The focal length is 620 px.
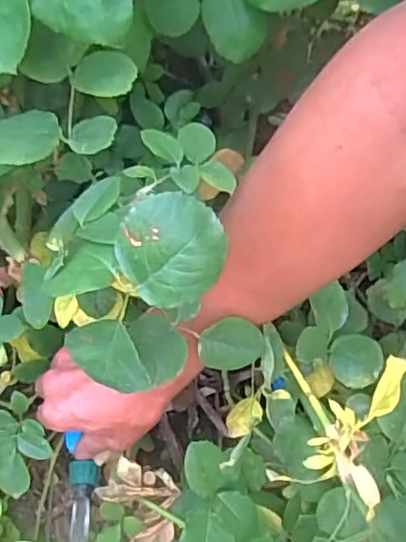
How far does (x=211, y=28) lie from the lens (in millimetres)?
392

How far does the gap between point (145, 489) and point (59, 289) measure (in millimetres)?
222

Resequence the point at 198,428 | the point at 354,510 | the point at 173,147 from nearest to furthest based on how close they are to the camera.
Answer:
the point at 173,147 < the point at 354,510 < the point at 198,428

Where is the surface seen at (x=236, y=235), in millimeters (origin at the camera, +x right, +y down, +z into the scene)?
(17, -16, 323)

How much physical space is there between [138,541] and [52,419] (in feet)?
0.38

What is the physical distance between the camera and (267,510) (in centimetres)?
44.6

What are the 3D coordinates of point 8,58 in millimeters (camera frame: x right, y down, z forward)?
(-84, -88, 280)

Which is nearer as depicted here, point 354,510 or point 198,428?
point 354,510

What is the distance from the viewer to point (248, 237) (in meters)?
0.32

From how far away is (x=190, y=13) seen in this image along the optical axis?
38.9 centimetres

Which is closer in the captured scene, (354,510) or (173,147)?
(173,147)

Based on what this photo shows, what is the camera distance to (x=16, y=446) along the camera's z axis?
427 millimetres

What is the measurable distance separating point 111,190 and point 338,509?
262 mm

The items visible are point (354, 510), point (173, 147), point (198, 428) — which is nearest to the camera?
point (173, 147)

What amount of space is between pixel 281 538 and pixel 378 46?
12.63 inches

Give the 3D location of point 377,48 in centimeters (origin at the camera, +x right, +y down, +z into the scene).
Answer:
(6.8, -8.4, 26.1)

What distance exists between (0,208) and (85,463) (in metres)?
0.21

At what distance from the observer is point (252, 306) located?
1.122 feet

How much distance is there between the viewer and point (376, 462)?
412mm

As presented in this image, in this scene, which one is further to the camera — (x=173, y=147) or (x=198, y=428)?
(x=198, y=428)

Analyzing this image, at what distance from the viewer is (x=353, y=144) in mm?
270

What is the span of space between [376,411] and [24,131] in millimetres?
241

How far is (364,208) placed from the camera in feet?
0.95
